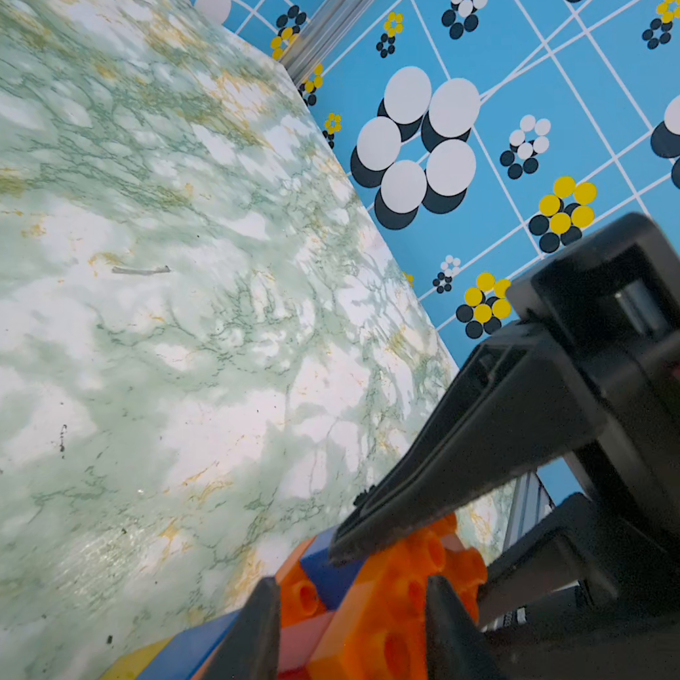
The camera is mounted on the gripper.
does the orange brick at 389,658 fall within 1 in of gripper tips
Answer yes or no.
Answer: yes
